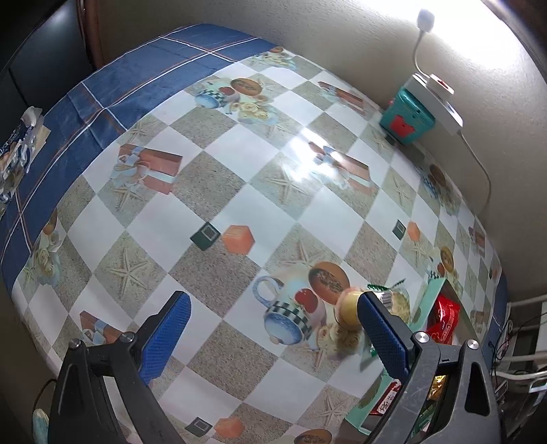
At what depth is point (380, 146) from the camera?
28.8 cm

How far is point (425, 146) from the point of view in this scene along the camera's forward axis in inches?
12.84

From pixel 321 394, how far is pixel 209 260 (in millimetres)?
186

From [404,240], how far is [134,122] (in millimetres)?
400

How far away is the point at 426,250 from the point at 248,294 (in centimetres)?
26.3

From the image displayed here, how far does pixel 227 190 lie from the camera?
211mm

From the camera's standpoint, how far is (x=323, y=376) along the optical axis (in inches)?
7.12

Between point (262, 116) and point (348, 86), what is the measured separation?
227mm

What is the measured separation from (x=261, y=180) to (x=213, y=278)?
0.113m

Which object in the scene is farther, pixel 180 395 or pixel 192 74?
pixel 192 74

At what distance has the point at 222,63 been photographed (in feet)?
0.884

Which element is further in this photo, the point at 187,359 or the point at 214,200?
the point at 214,200

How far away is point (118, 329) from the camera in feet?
0.487

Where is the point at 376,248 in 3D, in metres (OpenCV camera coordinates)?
(0.126, 0.017, 0.234)

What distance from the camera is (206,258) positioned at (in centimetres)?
18.9

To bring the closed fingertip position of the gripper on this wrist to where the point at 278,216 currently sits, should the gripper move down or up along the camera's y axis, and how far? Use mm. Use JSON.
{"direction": "up", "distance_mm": 54}

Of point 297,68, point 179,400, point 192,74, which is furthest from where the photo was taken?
point 297,68

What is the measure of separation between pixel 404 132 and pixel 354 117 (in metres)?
0.096

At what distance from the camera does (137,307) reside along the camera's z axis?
16.0 centimetres

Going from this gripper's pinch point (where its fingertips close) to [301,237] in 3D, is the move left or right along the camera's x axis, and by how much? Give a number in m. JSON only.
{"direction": "right", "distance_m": 0.030}

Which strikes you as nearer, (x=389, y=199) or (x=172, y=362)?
(x=172, y=362)

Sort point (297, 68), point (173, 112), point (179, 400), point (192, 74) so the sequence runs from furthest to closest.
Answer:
point (297, 68) > point (192, 74) > point (173, 112) > point (179, 400)

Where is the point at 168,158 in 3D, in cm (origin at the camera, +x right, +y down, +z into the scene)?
(-11.8, -8.6, 20.5)

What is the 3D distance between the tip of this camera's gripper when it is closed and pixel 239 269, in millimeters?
69

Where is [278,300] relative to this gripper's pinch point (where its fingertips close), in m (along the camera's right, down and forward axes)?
(0.006, 0.027, 0.062)

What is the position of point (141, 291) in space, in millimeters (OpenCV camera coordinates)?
(-124, 53, 166)

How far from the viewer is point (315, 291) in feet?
0.669
